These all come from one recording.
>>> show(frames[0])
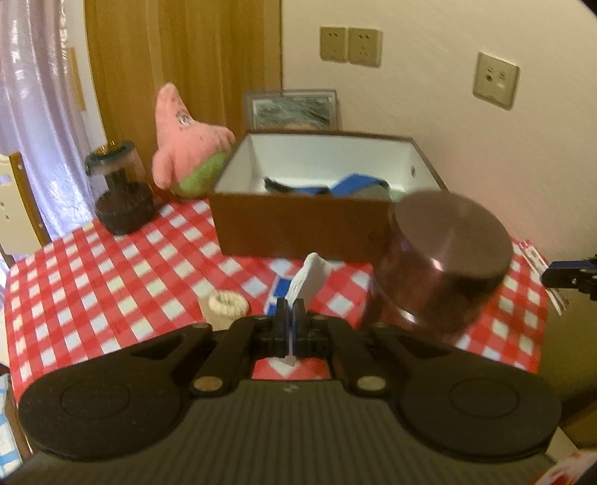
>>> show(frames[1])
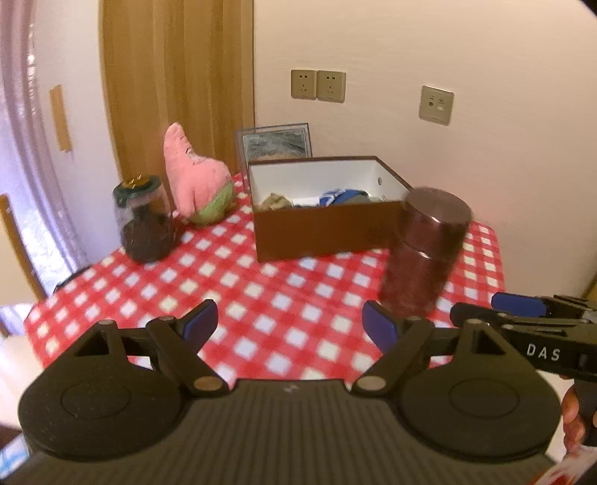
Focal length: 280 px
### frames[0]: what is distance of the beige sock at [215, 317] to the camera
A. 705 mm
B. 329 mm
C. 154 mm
B.

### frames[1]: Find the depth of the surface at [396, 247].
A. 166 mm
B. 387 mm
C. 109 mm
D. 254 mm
B.

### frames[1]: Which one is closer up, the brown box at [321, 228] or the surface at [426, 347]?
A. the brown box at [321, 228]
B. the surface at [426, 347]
B.

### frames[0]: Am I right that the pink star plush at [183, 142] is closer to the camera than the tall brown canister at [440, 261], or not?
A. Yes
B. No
B.

